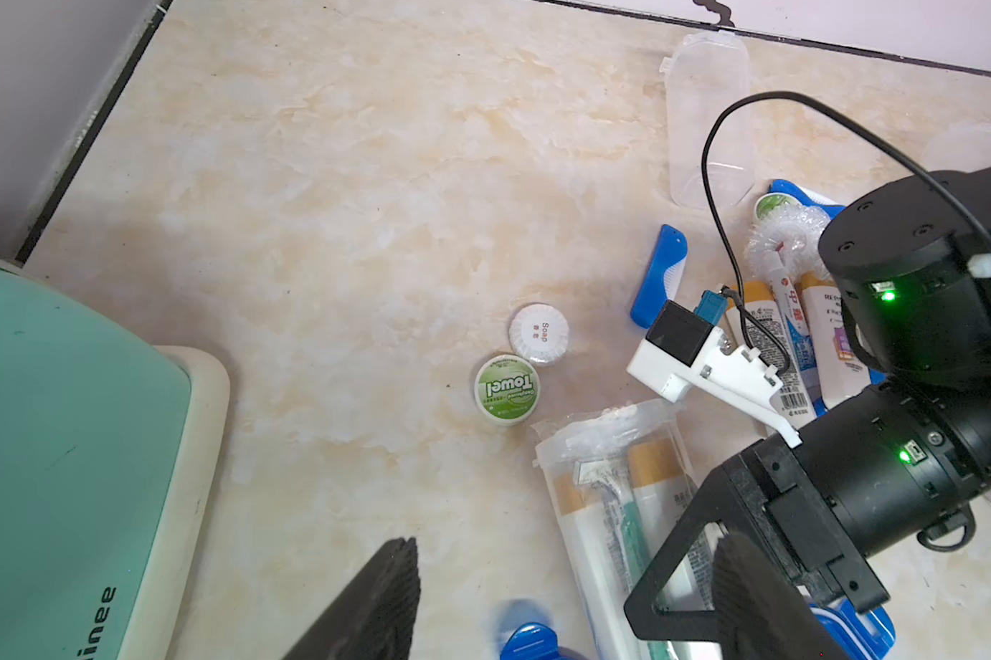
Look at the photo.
Lateral offset direction of the toiletry kit at (x=654, y=463) relative to the TCP: left or right?
(a) right (b) left
(a) right

How much distance separates the camera from the toiletry kit at (x=654, y=463)?
(a) 12.8cm (b) 44.7cm (c) 24.0cm
(c) 24.0cm

